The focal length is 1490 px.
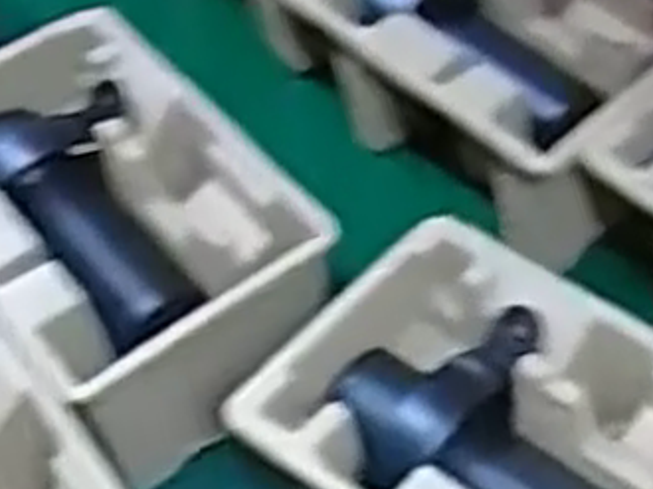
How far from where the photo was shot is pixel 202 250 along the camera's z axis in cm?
71.2

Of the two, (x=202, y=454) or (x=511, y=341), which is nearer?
(x=511, y=341)

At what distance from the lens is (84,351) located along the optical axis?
2.166ft

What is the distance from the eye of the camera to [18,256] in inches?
27.45

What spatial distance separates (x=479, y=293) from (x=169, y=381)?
0.152m

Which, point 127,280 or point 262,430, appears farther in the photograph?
point 127,280

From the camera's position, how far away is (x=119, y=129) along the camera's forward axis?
753 mm

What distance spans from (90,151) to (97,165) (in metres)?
0.012

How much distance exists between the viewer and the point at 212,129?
73.9 cm

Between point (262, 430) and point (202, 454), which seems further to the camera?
point (202, 454)

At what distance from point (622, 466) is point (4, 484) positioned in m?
0.260

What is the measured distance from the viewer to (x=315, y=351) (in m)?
0.646

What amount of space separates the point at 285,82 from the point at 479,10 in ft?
0.599

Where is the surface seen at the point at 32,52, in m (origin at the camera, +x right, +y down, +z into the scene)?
(-0.154, -0.101, 0.789)

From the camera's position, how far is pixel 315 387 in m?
0.648

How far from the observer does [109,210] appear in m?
0.758

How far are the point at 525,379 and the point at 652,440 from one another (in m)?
0.063

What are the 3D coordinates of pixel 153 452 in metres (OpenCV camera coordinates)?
(-0.083, 0.100, 0.734)

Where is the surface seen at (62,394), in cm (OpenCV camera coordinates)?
(-11.2, 6.4, 64.7)

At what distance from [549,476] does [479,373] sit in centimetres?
5.3

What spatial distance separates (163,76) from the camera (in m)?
0.779
